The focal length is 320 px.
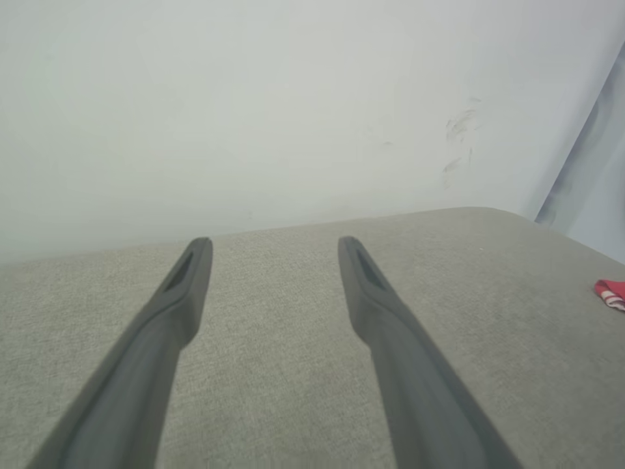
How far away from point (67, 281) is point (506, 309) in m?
0.403

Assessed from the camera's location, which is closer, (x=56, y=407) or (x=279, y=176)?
(x=56, y=407)

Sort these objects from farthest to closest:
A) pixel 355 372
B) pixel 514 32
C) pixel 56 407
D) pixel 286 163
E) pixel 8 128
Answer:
pixel 514 32, pixel 286 163, pixel 8 128, pixel 355 372, pixel 56 407

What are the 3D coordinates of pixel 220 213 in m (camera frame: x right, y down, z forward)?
(-0.157, -0.037, 0.534)

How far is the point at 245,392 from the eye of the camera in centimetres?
19.8

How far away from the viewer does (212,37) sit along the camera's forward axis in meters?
0.403

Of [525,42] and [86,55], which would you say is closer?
[86,55]

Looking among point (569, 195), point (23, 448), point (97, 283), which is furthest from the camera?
point (569, 195)

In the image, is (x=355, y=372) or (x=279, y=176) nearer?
(x=355, y=372)

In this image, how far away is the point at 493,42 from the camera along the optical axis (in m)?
0.631

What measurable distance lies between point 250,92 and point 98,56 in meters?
0.199

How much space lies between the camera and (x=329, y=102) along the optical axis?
0.531m

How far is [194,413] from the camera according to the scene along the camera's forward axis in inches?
7.14

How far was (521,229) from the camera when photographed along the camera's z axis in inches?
19.70

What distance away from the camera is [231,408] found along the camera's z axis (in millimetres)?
188

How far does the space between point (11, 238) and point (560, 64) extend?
1.131m

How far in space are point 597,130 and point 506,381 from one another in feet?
3.296

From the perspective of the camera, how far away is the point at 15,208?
38.7 centimetres

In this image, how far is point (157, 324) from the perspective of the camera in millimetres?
72

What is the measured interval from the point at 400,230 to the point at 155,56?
39.0 centimetres

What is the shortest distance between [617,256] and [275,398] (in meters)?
1.195

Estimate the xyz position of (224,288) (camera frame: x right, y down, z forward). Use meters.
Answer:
(-0.079, 0.047, 0.283)

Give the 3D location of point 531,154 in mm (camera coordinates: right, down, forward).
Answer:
(584, -216, 880)
